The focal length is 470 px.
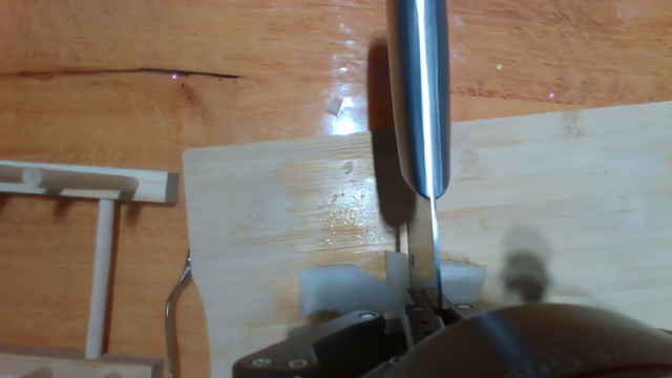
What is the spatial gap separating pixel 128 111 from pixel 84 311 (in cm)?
13.2

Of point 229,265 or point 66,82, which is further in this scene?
point 66,82

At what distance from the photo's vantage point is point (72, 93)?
0.312 m

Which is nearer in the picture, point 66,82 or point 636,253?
point 636,253

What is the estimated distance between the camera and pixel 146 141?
12.23 inches

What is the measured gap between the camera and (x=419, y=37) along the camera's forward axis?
17.0 centimetres

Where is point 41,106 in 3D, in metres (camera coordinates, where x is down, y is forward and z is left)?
(-0.055, 0.312, 0.197)

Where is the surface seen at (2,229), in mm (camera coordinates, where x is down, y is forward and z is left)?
(25, 309, 221)

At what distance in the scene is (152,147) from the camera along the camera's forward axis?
0.310m

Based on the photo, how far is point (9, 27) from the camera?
0.314 metres

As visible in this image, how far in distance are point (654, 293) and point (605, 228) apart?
0.162ft

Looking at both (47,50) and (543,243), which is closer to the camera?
(543,243)

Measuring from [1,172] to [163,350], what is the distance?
0.141m

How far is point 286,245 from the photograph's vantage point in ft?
0.963

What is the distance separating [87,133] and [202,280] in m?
0.124

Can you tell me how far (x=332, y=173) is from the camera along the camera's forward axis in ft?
0.967

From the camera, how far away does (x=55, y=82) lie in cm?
31.2

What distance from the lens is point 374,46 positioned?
31.2 centimetres

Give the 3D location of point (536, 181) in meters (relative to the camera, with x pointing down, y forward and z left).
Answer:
(-0.006, 0.294, -0.119)

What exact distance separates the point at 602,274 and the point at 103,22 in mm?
356
